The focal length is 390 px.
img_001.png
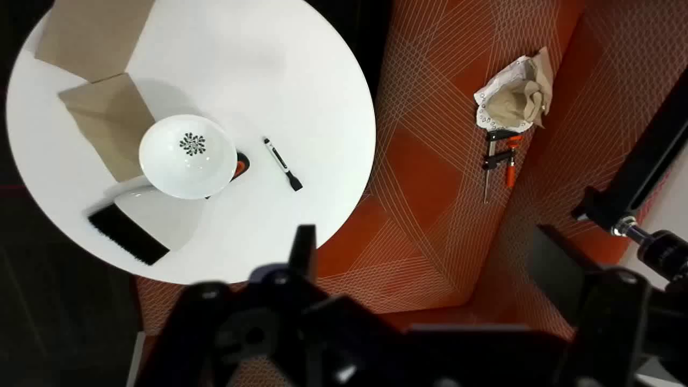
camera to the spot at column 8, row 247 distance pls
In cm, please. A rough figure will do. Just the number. 138
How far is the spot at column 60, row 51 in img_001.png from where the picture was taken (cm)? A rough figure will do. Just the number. 55
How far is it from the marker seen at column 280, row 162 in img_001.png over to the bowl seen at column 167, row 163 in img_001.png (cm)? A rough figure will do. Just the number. 20
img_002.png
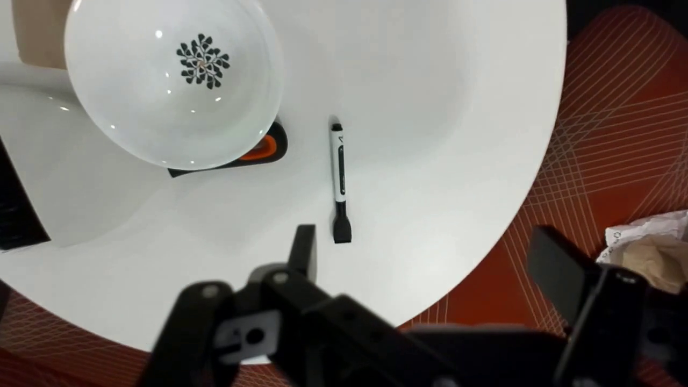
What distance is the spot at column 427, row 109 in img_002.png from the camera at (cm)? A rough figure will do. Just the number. 37
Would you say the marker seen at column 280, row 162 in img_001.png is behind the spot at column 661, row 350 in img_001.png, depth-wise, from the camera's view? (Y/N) Y
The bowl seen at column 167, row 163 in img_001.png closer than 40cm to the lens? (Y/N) N
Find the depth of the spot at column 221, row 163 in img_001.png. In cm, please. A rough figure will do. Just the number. 67
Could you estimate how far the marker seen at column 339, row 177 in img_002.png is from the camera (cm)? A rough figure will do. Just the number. 38
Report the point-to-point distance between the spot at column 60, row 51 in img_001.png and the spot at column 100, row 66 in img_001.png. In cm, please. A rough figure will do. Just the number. 5
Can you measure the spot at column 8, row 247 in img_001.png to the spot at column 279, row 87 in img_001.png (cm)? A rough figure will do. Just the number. 132
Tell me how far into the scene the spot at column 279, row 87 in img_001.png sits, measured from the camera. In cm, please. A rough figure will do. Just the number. 68
